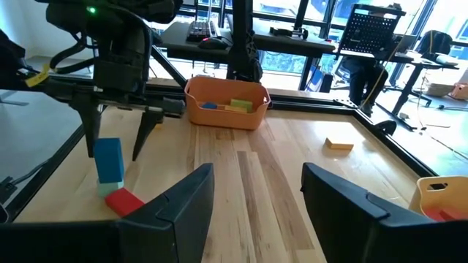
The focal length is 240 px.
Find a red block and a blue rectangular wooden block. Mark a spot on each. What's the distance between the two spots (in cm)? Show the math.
Red block: pixel (124, 203), depth ~ 33.9 cm
Blue rectangular wooden block: pixel (107, 149), depth ~ 31.9 cm
Difference across the image ~ 8.0 cm
Depth difference = 33.9 - 31.9 = 2.0 cm
Straight-line distance = sqrt(difference across the image**2 + depth difference**2) = sqrt(8.0**2 + 2.0**2) = 8.2 cm
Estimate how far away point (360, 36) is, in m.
2.150
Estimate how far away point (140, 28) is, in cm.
32.2
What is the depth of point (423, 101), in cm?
363.0
